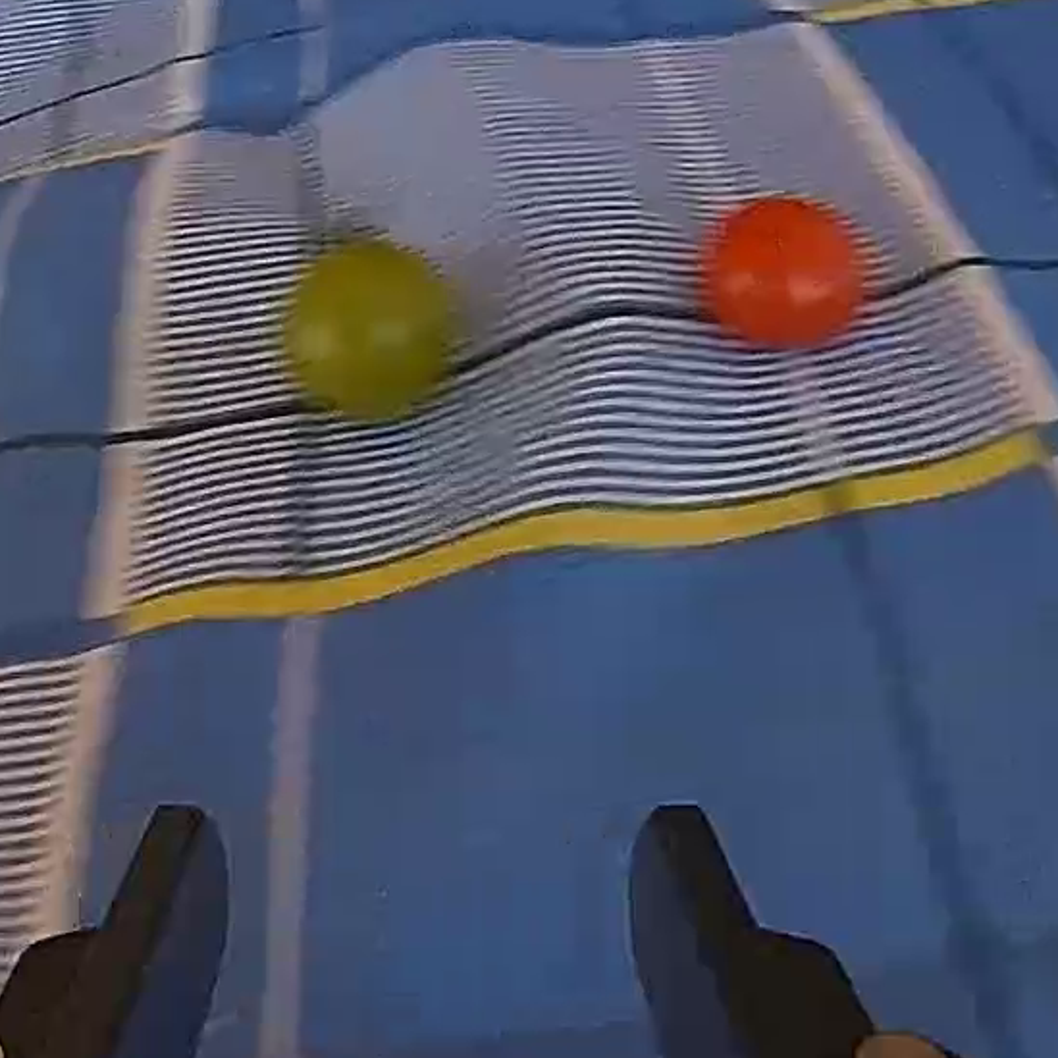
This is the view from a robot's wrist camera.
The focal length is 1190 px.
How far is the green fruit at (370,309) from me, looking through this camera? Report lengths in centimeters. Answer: 20.7 centimeters
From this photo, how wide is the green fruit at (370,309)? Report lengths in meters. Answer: 0.031 meters
